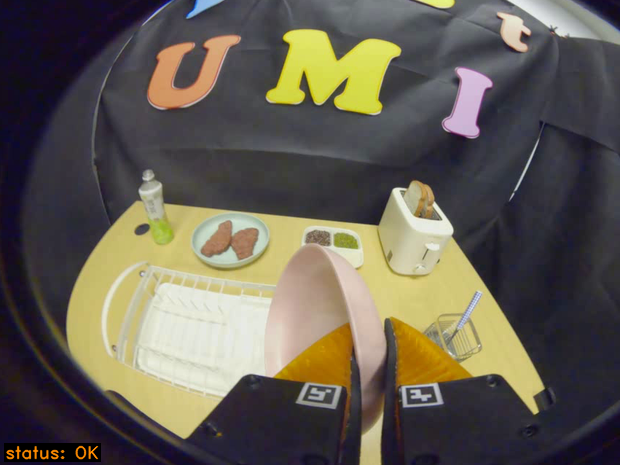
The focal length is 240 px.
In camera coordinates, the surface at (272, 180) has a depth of 29.9 inches.
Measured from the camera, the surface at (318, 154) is 27.8 inches away.
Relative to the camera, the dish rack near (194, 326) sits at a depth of 14.7 inches.
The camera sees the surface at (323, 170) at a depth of 29.1 inches.
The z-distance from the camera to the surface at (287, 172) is 29.3 inches.
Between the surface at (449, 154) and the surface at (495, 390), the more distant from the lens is the surface at (449, 154).
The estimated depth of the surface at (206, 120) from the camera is 24.1 inches.
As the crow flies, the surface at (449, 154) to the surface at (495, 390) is 33.7 inches.
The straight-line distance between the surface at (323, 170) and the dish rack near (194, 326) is 24.5 inches.
